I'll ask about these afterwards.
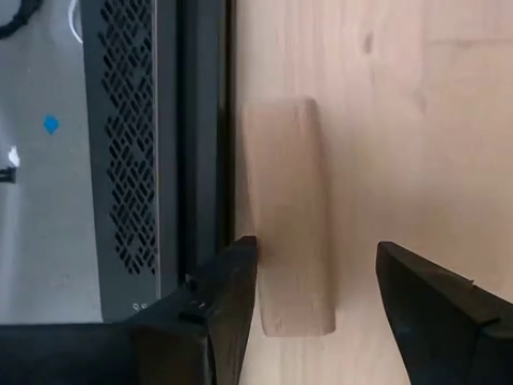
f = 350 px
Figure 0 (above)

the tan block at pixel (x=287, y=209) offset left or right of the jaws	13 mm to the left
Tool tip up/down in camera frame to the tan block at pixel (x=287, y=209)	Up
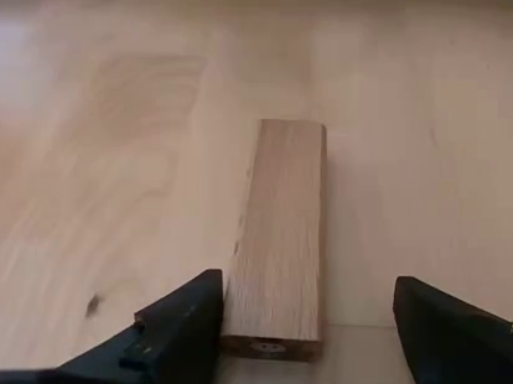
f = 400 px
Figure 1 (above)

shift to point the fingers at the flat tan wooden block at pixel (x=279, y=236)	11 mm to the left, 17 mm up
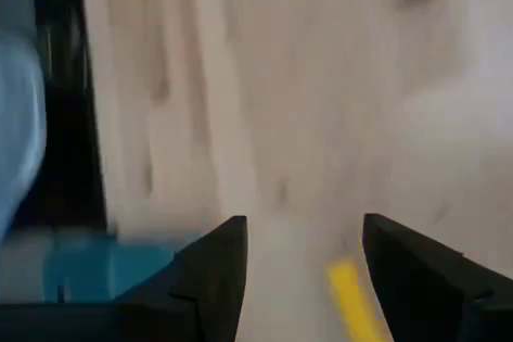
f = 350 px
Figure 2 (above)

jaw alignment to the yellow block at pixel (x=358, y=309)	54 mm to the right, 138 mm down
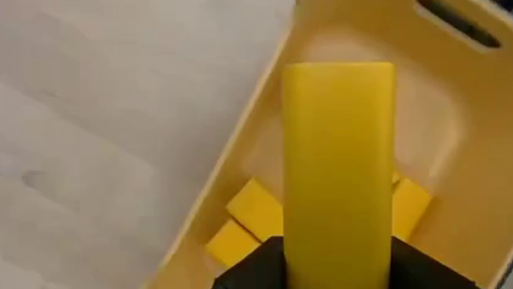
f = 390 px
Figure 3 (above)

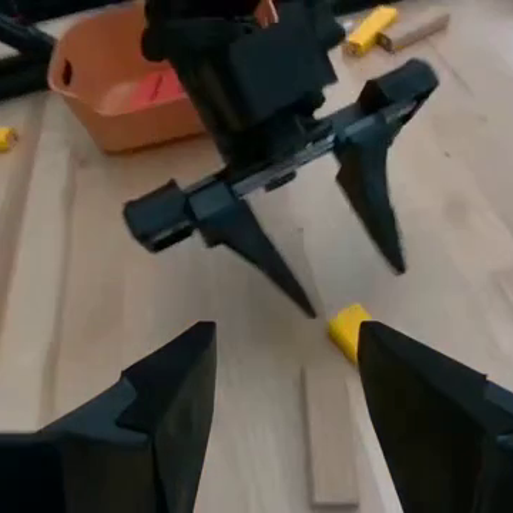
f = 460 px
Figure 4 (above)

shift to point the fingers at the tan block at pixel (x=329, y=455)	31 mm to the right, 125 mm down
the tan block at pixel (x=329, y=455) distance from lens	241 mm
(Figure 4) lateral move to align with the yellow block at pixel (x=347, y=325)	49 mm to the right
